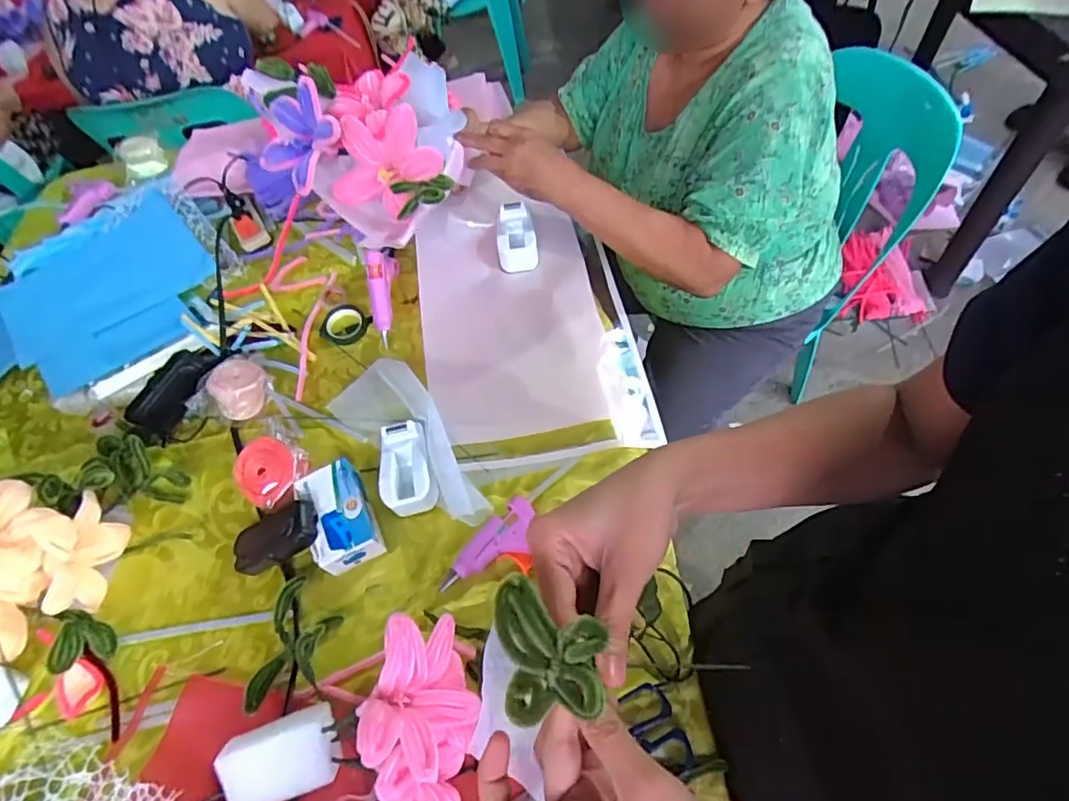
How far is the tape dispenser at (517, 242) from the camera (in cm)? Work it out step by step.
Endpoints: (512, 202), (520, 273)
Physical size ~ 10.3 cm
Size in the image = sqrt((520 - 512)**2 + (273 - 202)**2) = 71 px
Focal length ~ 580 px
Depth = focal length * physical size / size in the image = 580 * 10.3 / 71 = 84.1 cm
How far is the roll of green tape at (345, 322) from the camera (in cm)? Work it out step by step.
Endpoints: (326, 313), (365, 334)
Physical size ~ 6.0 cm
Size in the image = sqrt((365 - 326)**2 + (334 - 313)**2) = 44 px
Depth = focal length * physical size / size in the image = 580 * 6.0 / 44 = 79.1 cm
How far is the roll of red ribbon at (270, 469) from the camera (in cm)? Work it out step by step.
Endpoints: (285, 442), (247, 501)
Physical size ~ 7.8 cm
Size in the image = sqrt((285 - 247)**2 + (501 - 442)**2) = 70 px
Depth = focal length * physical size / size in the image = 580 * 7.8 / 70 = 64.6 cm
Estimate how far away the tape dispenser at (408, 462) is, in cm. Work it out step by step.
Endpoints: (392, 423), (415, 515)
Physical size ~ 10.6 cm
Size in the image = sqrt((415 - 392)**2 + (515 - 423)**2) = 95 px
Depth = focal length * physical size / size in the image = 580 * 10.6 / 95 = 64.7 cm
